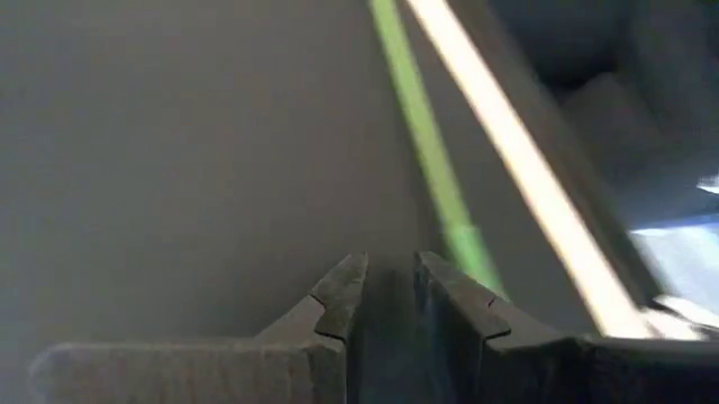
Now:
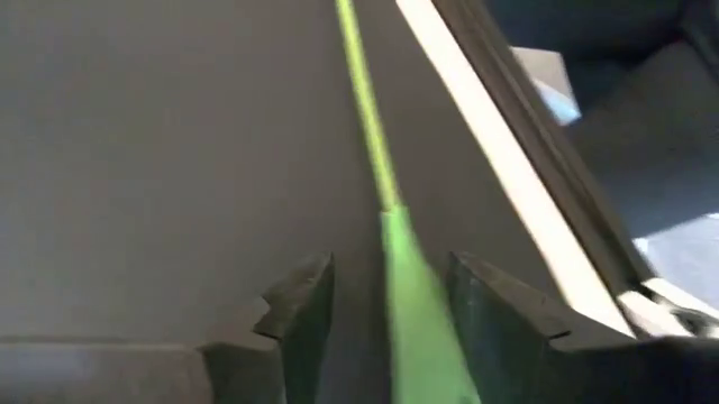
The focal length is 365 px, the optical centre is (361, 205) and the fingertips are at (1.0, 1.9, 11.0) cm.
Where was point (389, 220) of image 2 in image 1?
[462, 240]
